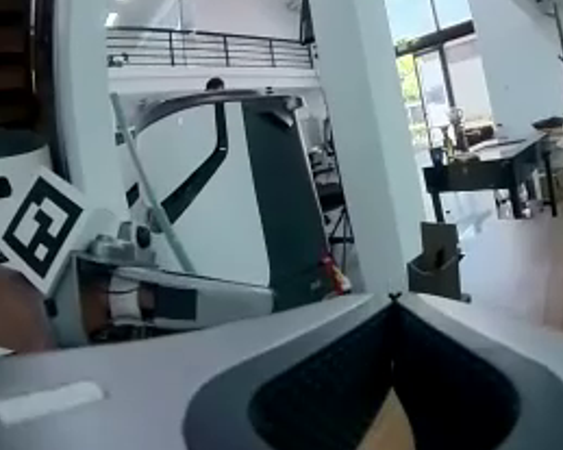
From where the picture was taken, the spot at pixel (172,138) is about 121 cm away.
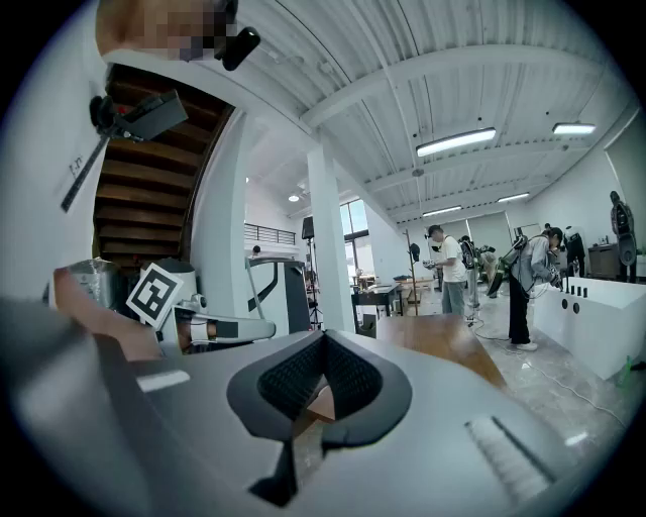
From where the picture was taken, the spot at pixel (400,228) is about 525 cm away.
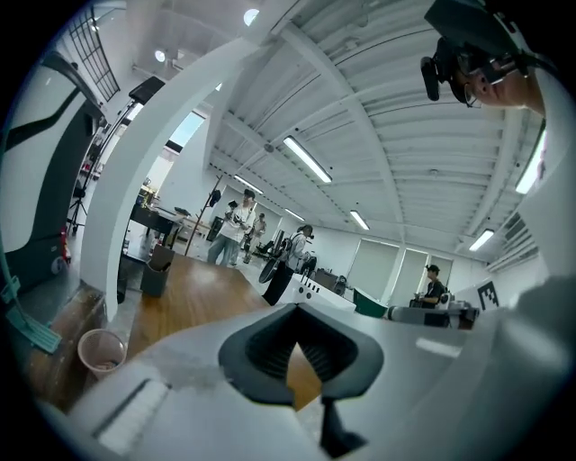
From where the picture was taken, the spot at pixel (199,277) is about 62 cm away.
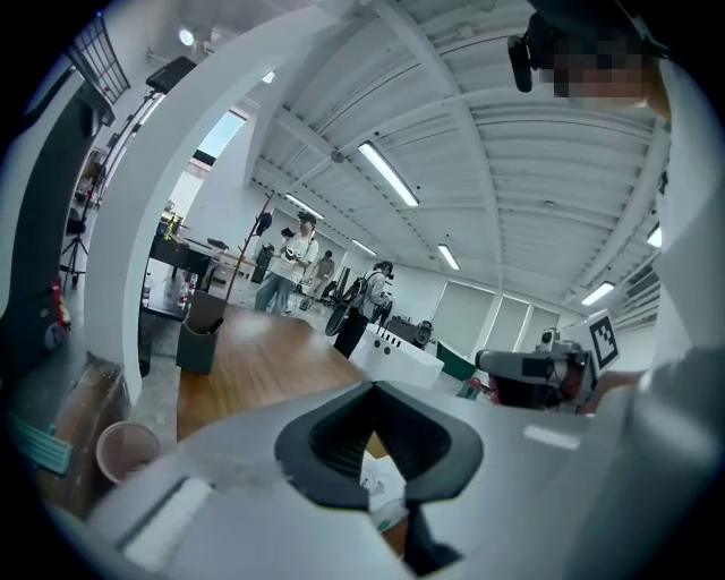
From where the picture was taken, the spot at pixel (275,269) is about 195 cm away.
